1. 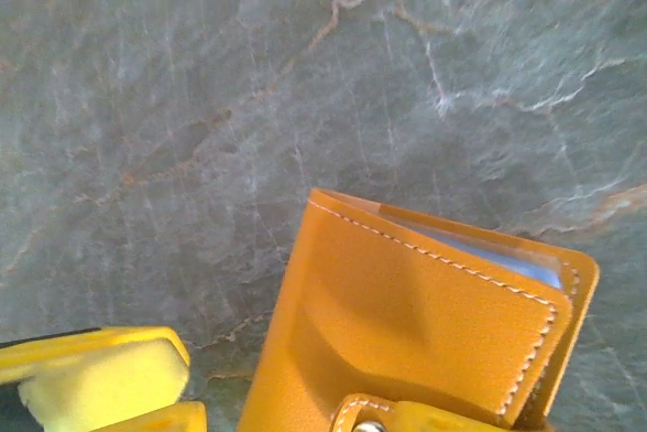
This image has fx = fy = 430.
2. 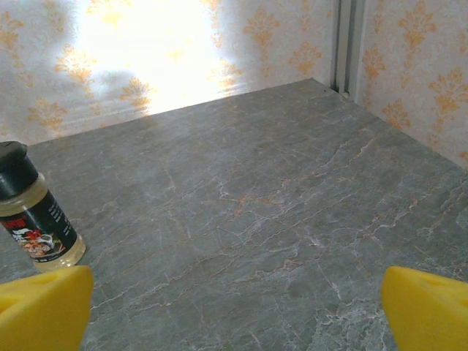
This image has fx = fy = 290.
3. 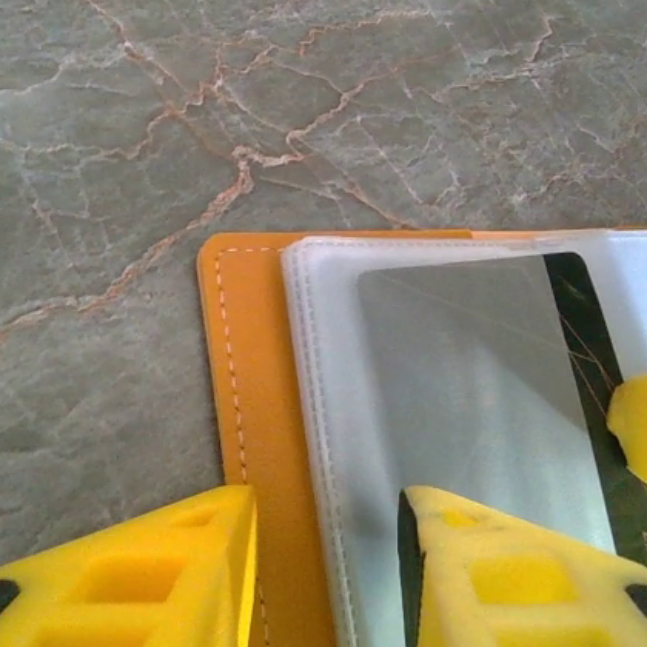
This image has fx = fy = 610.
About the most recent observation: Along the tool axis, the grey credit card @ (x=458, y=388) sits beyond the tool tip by 0.024 meters.
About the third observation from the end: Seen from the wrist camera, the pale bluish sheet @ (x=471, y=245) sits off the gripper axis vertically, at 0.031 meters up.
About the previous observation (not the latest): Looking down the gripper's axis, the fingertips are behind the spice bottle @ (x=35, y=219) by 0.100 meters.
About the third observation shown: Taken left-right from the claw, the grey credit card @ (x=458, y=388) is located 0.023 meters right.
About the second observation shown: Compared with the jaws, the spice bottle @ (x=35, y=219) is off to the left.
